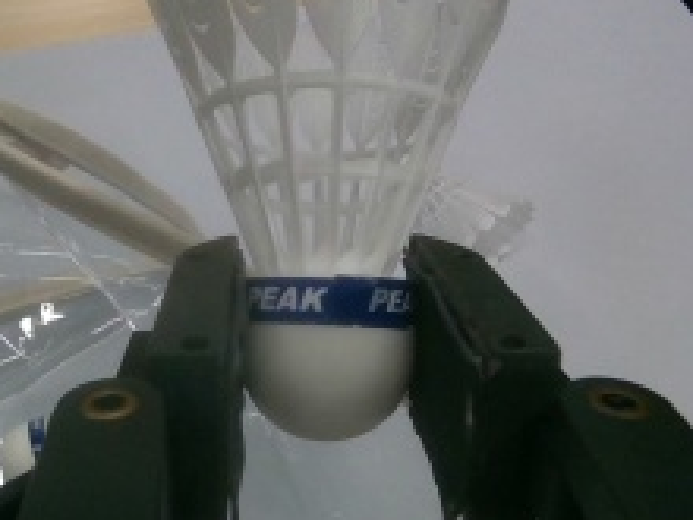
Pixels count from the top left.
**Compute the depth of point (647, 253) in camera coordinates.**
48.3 centimeters

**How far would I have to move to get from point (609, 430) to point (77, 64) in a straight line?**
37.6 centimeters

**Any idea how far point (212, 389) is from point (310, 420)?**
2.1 centimeters

